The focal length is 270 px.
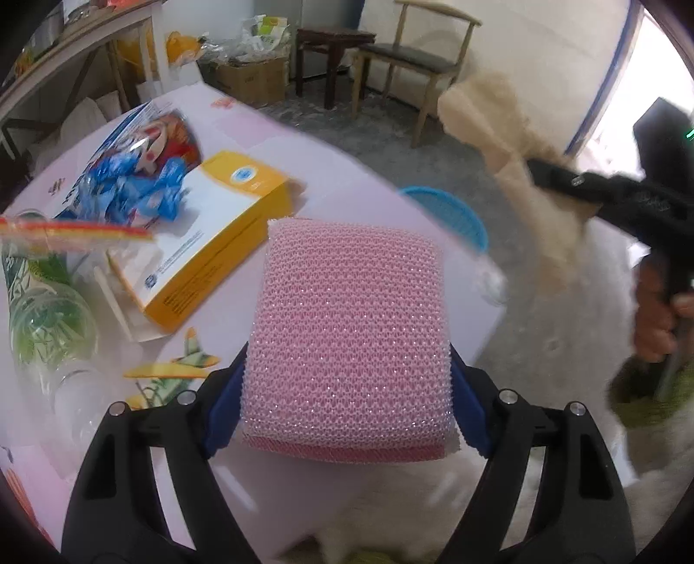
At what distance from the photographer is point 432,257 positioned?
0.11m

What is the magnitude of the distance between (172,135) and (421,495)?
29.9cm

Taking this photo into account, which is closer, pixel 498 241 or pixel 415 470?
pixel 415 470

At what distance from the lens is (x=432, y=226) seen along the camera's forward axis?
0.21 meters

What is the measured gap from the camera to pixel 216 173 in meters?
0.17

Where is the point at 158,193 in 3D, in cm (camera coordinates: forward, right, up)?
(12.2, -11.1, 4.9)

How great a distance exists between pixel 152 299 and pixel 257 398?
91mm

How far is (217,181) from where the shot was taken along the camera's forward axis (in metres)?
0.16

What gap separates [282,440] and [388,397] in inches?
1.48

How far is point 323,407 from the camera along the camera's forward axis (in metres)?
0.08

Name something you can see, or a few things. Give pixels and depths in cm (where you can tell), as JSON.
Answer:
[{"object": "wooden chair", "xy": [416, 57], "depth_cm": 83.7}, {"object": "yellow box", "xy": [208, 242], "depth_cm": 13.9}, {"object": "dark stool", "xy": [334, 39]}, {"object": "pink table", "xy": [342, 173], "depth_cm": 23.2}, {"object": "green-labelled plastic bottle", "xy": [44, 321]}, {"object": "red-printed packet", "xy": [173, 139], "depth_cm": 15.4}]

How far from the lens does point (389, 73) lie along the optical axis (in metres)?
1.17

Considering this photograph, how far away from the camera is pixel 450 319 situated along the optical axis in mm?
167

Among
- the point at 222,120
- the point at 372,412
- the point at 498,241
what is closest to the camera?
the point at 372,412

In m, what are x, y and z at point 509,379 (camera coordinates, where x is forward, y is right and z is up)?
(0.629, 0.464, -0.296)

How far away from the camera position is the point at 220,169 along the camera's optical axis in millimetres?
172

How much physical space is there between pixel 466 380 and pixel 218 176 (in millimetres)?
193

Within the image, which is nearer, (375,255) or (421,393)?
(421,393)
